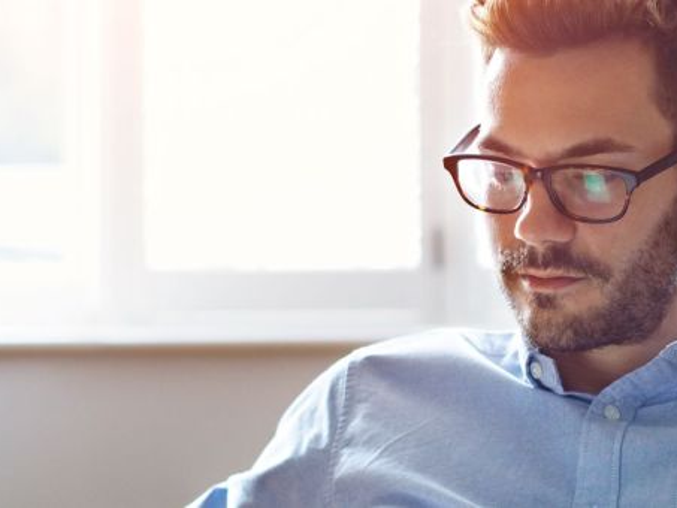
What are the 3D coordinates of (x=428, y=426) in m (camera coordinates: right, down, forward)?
(0.08, 0.16, 1.40)

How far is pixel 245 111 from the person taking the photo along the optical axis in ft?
8.32

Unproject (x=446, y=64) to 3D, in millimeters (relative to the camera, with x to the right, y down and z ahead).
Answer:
(169, -298, 2438)

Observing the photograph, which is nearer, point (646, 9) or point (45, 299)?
point (646, 9)

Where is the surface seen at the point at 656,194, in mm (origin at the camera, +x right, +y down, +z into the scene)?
(273, -51, 1319)

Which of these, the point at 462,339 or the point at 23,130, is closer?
the point at 462,339

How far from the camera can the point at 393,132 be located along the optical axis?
248 cm

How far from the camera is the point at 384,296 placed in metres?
2.48

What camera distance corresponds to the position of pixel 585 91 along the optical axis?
4.32 ft

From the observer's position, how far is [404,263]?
8.11ft

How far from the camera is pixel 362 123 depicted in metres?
2.49

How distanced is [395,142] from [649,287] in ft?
3.84

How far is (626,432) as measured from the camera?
131cm

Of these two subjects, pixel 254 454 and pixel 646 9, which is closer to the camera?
pixel 646 9

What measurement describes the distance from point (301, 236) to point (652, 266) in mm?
1229

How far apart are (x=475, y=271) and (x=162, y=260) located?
1.69 feet

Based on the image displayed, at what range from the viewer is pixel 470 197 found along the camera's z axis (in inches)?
54.6

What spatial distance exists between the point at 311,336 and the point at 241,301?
243mm

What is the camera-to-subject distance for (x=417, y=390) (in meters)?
1.44

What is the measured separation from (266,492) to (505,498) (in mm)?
234

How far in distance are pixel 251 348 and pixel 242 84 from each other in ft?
1.53
